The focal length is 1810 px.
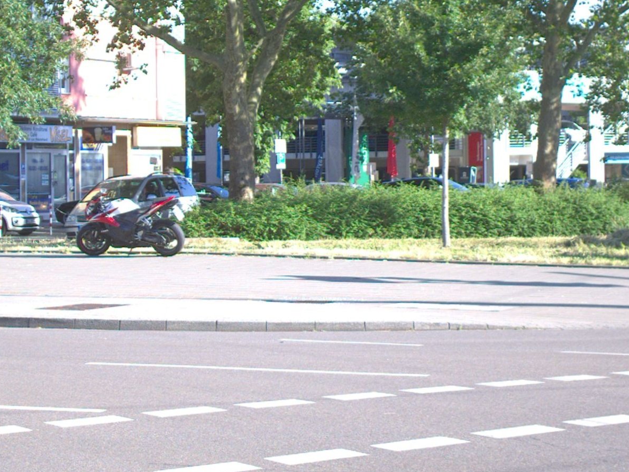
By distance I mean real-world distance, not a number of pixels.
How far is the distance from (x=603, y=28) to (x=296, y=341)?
3074 cm

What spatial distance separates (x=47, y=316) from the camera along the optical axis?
19002 millimetres

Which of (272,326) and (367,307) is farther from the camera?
(367,307)

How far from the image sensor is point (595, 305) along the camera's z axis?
2125cm

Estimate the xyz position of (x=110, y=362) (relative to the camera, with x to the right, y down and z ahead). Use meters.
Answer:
(-1.62, 1.00, 14.42)

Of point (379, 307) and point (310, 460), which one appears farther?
point (379, 307)

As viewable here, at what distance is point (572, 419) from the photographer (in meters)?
10.7

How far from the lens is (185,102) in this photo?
2716 inches

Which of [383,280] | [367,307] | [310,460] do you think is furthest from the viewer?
[383,280]

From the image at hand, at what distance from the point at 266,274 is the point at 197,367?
11.6 metres

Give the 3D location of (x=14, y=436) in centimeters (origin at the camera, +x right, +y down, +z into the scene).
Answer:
(-172, 114, 1036)

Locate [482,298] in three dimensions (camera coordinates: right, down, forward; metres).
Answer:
(2.03, 0.75, 22.11)

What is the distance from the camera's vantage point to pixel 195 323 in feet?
61.4

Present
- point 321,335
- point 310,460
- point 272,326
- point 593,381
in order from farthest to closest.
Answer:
point 272,326 > point 321,335 > point 593,381 > point 310,460

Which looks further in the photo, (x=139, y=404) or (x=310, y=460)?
(x=139, y=404)

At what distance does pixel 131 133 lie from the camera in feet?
219

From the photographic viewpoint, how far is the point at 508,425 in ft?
35.0

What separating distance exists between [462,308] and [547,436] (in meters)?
10.5

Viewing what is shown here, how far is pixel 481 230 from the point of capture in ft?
114

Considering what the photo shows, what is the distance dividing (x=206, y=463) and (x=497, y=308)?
36.5 ft

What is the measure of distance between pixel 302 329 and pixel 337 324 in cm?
54

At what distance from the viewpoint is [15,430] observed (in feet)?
34.4

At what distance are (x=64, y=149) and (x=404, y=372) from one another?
49329 millimetres
